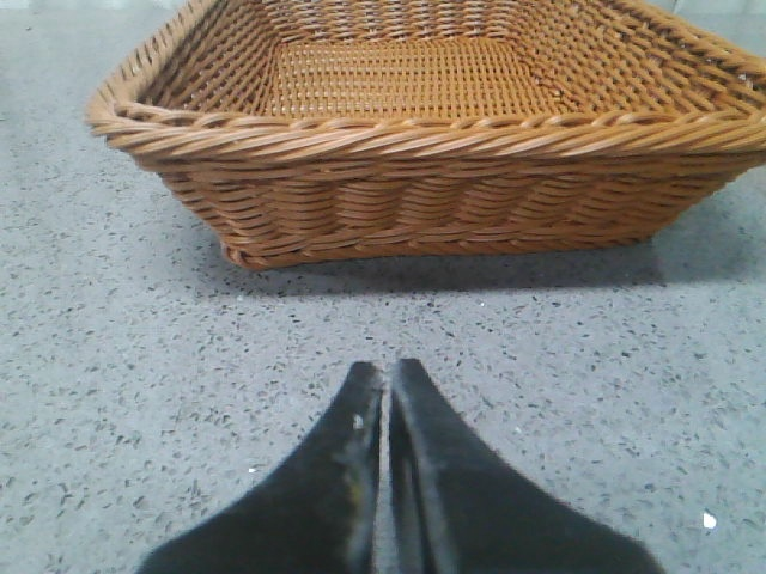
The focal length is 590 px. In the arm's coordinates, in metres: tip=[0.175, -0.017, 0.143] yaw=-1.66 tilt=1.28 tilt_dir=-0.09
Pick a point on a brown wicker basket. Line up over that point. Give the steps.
Brown wicker basket: pixel (443, 168)
Spot straight below the gripper: (373, 541)
Offset right in the image ≈ 0.018 m
Offset up in the image ≈ 0.090 m
Image right, in the arm's axes = (cos(yaw), sin(yaw)) = (cos(-1.66), sin(-1.66)) = (-0.089, -0.996)
Image up, in the arm's axes = (-sin(yaw), cos(yaw)) = (0.996, -0.089)
Move = offset right × image right + offset up × image up = 0.018 × (-0.089, -0.996) + 0.090 × (0.996, -0.089) = (0.088, -0.026) m
Target = tip + move = (0.175, -0.017) + (0.088, -0.026) = (0.263, -0.043) m
Length of the move = √(0.088² + (-0.026)²) = 0.092 m
Lined up before the move (within 0.02 m)? 0.092 ≥ 0.02, so no
